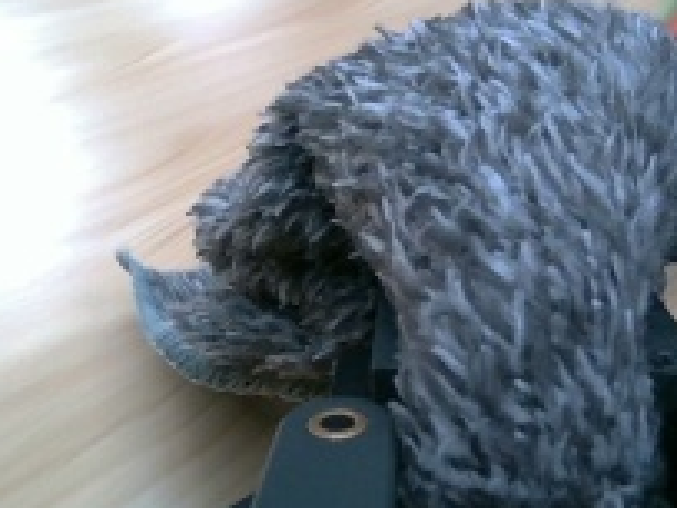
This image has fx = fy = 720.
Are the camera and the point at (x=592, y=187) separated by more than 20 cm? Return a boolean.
False

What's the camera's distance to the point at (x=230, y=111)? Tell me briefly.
30.1 cm, roughly.

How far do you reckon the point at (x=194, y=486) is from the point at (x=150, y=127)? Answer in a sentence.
I get 15.3 cm.

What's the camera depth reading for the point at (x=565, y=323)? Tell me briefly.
Depth: 7.4 cm.

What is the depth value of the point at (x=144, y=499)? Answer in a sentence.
It's about 17.7 cm away.

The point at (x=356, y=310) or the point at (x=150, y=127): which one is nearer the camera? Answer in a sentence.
The nearer one is the point at (x=356, y=310).

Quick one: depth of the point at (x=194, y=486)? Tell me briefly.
Roughly 18.1 cm.

